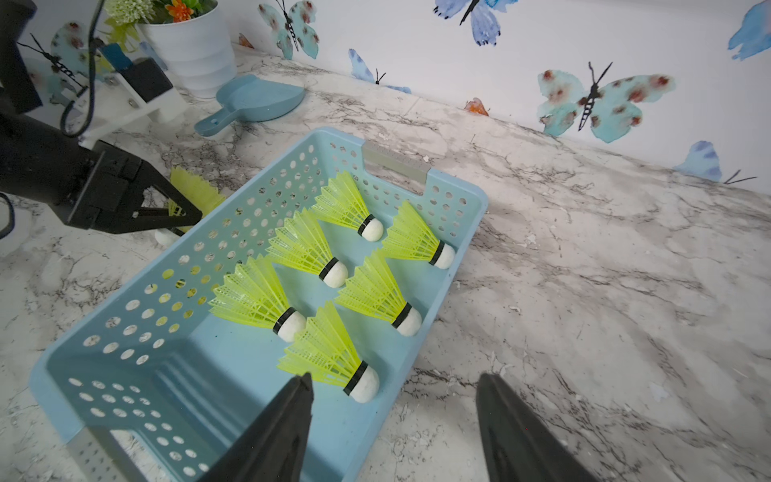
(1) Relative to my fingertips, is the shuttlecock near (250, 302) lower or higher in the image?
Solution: higher
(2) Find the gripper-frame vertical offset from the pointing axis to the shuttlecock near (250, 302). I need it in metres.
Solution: 0.066 down
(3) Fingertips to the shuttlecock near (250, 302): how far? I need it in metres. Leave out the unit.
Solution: 0.190
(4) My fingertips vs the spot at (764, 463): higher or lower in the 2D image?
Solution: higher
